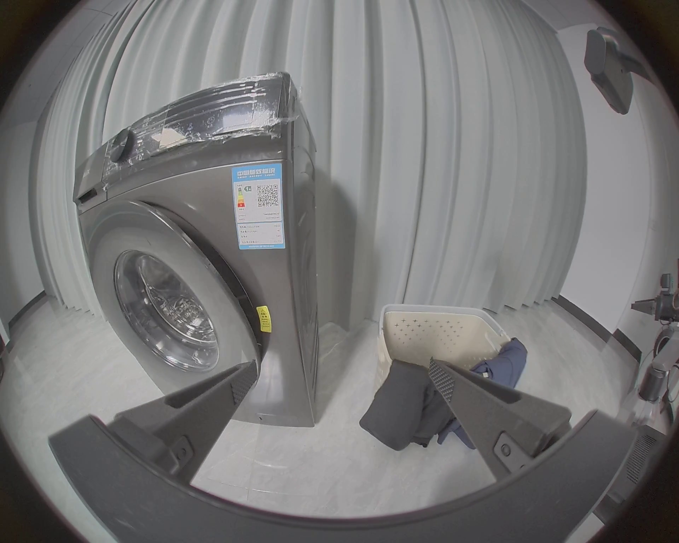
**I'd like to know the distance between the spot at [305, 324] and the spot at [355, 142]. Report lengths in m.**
approx 0.651m

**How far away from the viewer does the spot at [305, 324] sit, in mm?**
The depth is 345mm.

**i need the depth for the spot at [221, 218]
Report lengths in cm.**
Depth: 21.5cm.

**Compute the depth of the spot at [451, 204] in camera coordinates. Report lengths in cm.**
Roughly 71.4cm from the viewpoint.

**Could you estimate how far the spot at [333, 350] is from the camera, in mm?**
It's roughly 815mm from the lens.

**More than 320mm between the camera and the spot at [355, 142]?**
yes

